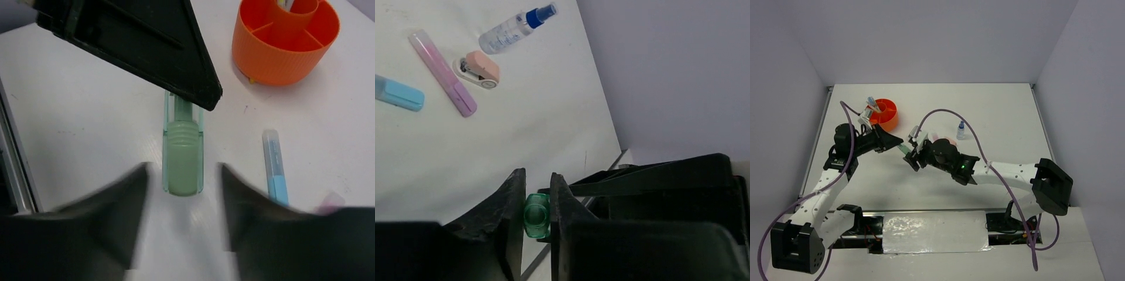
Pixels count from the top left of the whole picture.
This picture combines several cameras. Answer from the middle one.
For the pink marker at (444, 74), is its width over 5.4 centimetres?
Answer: No
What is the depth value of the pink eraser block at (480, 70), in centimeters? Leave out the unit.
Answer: 37.1
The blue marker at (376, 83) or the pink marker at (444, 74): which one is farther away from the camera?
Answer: pink marker
